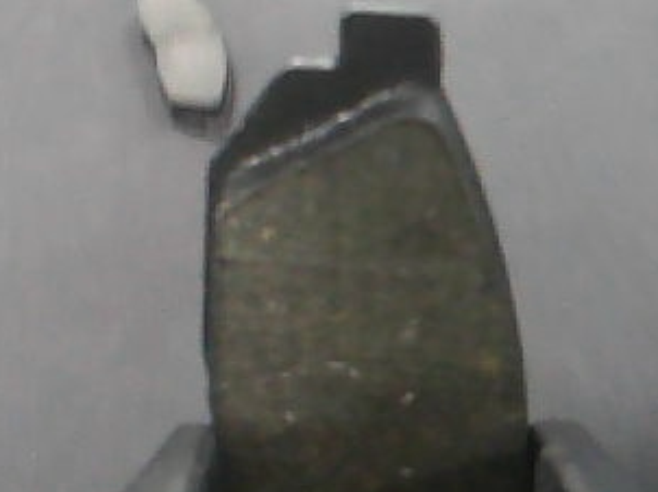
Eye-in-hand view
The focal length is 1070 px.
distance camera point (632,336)
Use centimetres.
41 cm
Distance from camera: which is greater, point (401,118) or point (173,373)?
Point (173,373)
Depth of point (484,166) from the viewer, in centimetres?
47 cm
Say whether point (94,262) is located less than 20 cm from the camera that shot this.
Nope
how far away is point (96,251) from the camera in this shot
Use centimetres.
45 cm
Between point (401,118) and point (173,373), what's the distance, in centimetres?
31 cm
